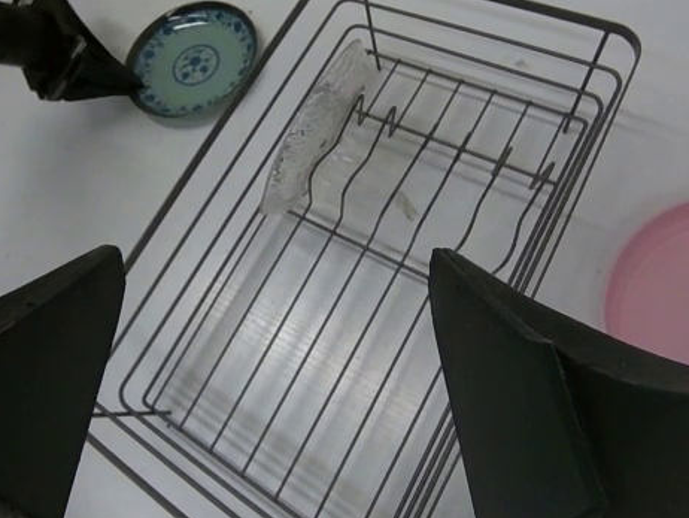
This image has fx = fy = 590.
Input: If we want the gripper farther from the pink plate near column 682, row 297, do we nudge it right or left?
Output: left
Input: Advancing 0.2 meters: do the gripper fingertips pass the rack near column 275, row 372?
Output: Yes
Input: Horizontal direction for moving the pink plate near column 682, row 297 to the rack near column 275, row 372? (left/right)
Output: left
